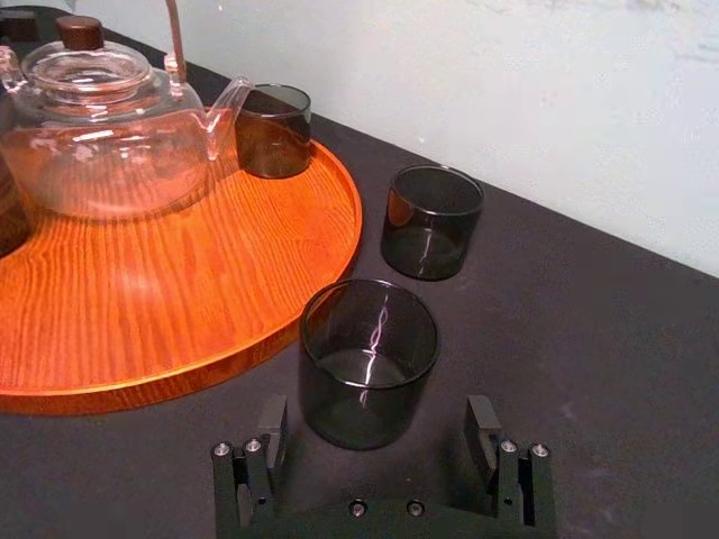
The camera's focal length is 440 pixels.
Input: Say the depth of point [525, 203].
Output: The depth is 41.9 centimetres.
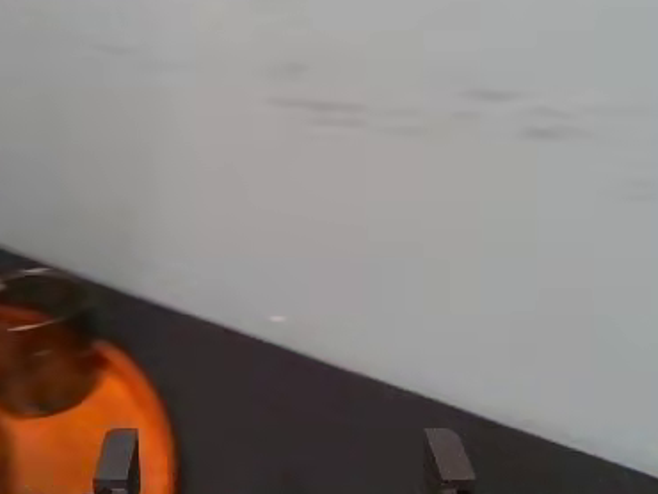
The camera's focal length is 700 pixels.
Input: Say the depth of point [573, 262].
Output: The depth is 38.1 centimetres.
